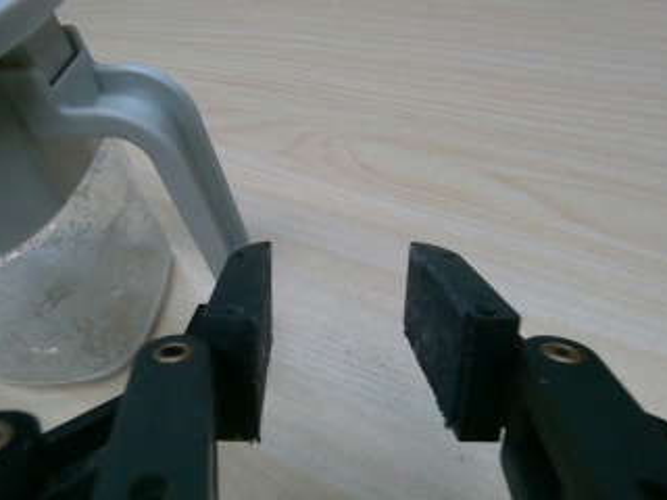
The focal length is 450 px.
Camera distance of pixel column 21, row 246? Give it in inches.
I'd say 4.3 inches.

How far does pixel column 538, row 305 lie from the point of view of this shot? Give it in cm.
I'd estimate 16.7 centimetres.

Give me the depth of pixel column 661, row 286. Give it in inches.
Depth: 6.7 inches.

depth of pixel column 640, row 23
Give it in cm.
I'd say 29.5 centimetres.

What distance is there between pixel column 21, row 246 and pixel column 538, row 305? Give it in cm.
It comes to 16.4 centimetres.

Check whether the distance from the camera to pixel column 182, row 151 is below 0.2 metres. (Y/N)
Y

